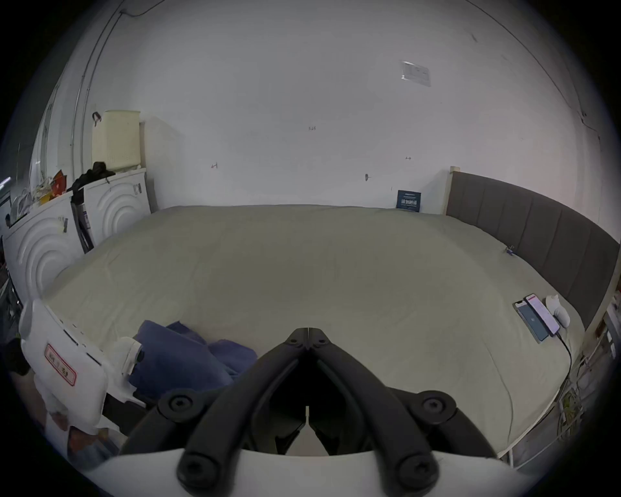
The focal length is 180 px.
**What is the distance between the camera and the surface at x=190, y=133? Tell me briefly.**
The camera is 92.0 centimeters from the surface at x=190, y=133.

**How far is the surface at x=190, y=133 located from the surface at x=297, y=195? Tell me briefly.**
About 89.3 centimeters, straight-line.

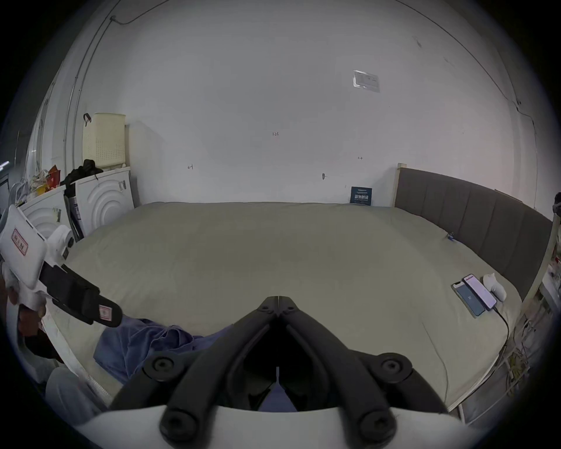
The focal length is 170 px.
**What is the distance between the camera and the surface at x=361, y=245? Tell me briefly.**
The camera is 53.8 centimeters from the surface at x=361, y=245.

**How far is the surface at x=376, y=248 located from the surface at x=197, y=334? Tell me briefly.**
About 57.6 centimeters, straight-line.

